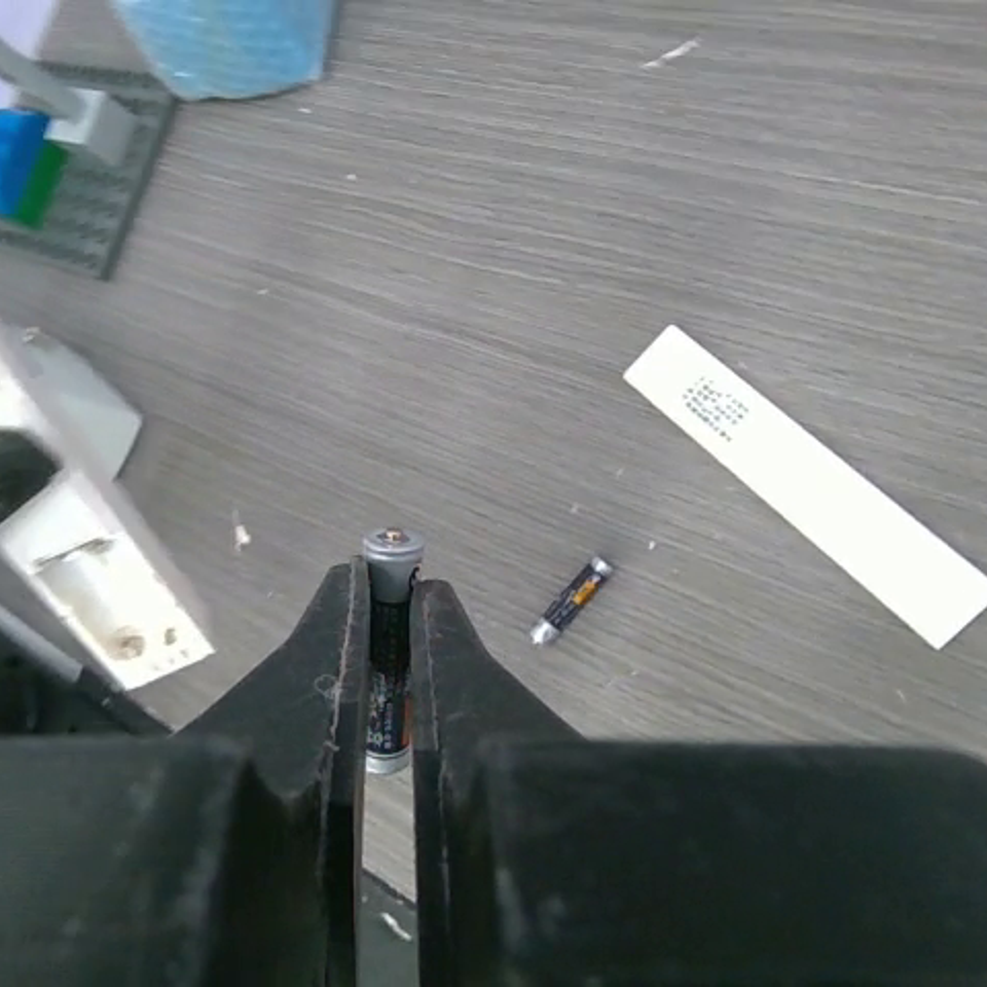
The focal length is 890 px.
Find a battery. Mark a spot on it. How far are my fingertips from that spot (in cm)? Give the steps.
Where the fingertips would meet: at (391, 597), depth ≈ 14.9 cm
Battery: at (576, 595), depth ≈ 34.8 cm
Ahead = object depth - fingertip depth = 34.8 - 14.9 = 19.9 cm
Right of the fingertips ≈ 6.8 cm
Down from the fingertips ≈ 2.2 cm
Straight-line distance = √(ahead² + right² + down²) = √(19.9² + 6.8² + 2.2²) = 21.1 cm
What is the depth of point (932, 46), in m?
0.337
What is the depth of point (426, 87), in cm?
43.9
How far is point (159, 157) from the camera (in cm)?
51.4
